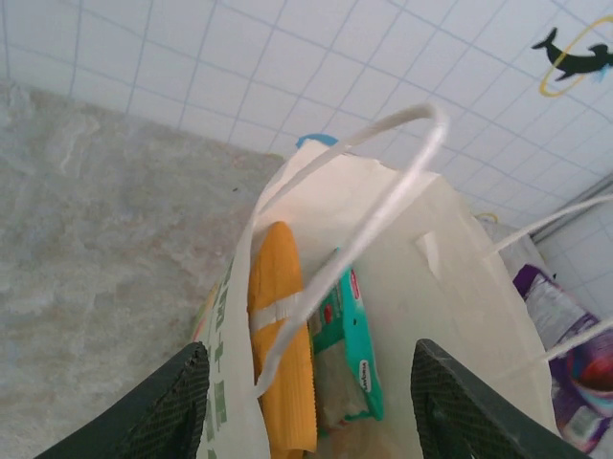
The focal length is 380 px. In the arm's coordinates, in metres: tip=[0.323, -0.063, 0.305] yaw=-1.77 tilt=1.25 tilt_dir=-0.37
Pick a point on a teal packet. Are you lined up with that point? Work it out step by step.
Teal packet: at (354, 335)
Going straight down, the gripper lands at: (230, 425)
Gap right in the image ≈ 0.111 m
Gap up in the image ≈ 0.094 m
Image right, in the arm's axes = (cos(yaw), sin(yaw)) = (cos(-1.77), sin(-1.77)) = (-0.198, -0.980)
Image up, in the arm's axes = (-sin(yaw), cos(yaw)) = (0.980, -0.198)
Move = gap right × image right + gap up × image up = 0.111 × (-0.198, -0.980) + 0.094 × (0.980, -0.198) = (0.070, -0.127) m
Goal = tip + move = (0.323, -0.063) + (0.070, -0.127) = (0.393, -0.190) m
Distance to move = √(0.070² + (-0.127)²) = 0.145 m
Lined up (within 0.02 m)? 0.145 ≥ 0.02, so no
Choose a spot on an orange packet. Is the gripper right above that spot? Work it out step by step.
Orange packet: at (293, 382)
Going straight down, the gripper lands at: (230, 425)
Gap right in the image ≈ 0.034 m
Gap up in the image ≈ 0.027 m
Image right, in the arm's axes = (cos(yaw), sin(yaw)) = (cos(-1.77), sin(-1.77)) = (-0.198, -0.980)
Image up, in the arm's axes = (-sin(yaw), cos(yaw)) = (0.980, -0.198)
Move = gap right × image right + gap up × image up = 0.034 × (-0.198, -0.980) + 0.027 × (0.980, -0.198) = (0.020, -0.039) m
Goal = tip + move = (0.323, -0.063) + (0.020, -0.039) = (0.343, -0.102) m
Distance to move = √(0.020² + (-0.039)²) = 0.044 m
Lined up (within 0.02 m)? 0.044 ≥ 0.02, so no
